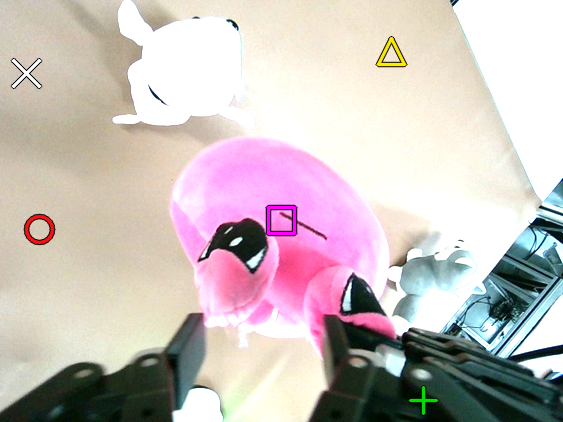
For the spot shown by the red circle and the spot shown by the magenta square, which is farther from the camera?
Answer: The spot shown by the red circle, I'd say.
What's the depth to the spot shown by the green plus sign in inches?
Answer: Looks like 3.8 inches.
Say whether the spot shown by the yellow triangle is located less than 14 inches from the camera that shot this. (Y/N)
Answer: N
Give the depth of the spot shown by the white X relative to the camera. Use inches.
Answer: Estimated at 16.1 inches.
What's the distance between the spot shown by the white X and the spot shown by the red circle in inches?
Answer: Somewhere around 8.2 inches.
